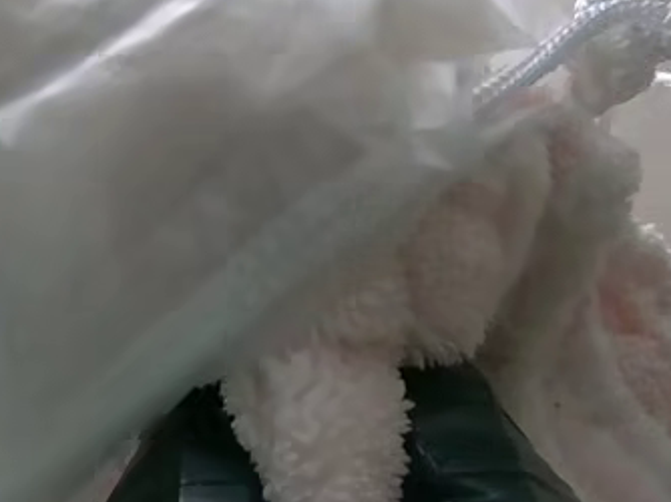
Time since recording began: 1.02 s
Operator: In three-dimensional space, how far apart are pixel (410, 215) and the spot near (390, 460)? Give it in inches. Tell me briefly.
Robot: Roughly 0.8 inches in a straight line.
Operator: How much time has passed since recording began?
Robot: 1.02 s have passed since recording began.
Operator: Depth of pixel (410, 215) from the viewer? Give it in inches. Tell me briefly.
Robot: 2.8 inches from the camera.
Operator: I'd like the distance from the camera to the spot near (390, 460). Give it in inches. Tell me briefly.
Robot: The camera is 2.5 inches from the spot near (390, 460).
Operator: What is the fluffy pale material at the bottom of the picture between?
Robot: It is between the dark gripper fingers.
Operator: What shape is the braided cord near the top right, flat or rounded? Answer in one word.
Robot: Rounded
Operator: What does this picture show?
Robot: A close-up of fluffy pale pinkish fabric by dark gripper fingers, with a translucent plastic sheet or bag covering much of the view and a braided cord at the top right.
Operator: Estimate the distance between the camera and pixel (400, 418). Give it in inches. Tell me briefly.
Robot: Close to 2.6 inches.
